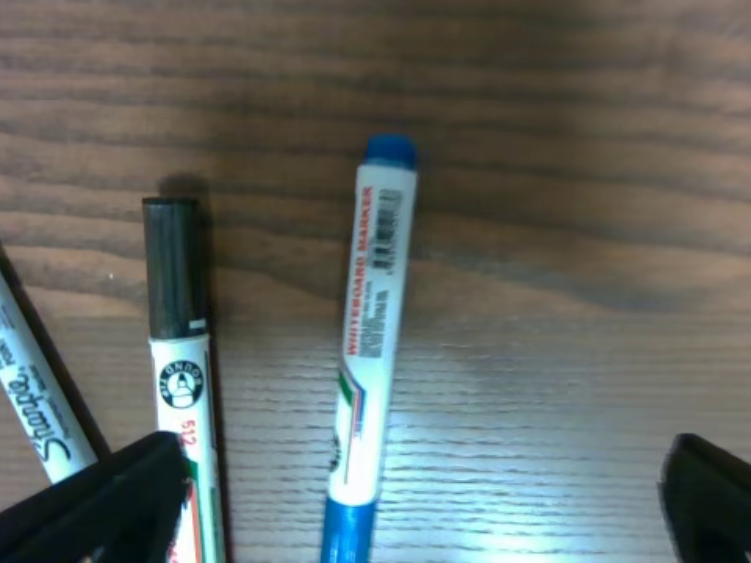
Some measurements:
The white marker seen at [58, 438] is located 4.4 inches from the end effector's fingertips.
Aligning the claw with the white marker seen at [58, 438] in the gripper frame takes 4.0 inches left and 1.2 inches down.
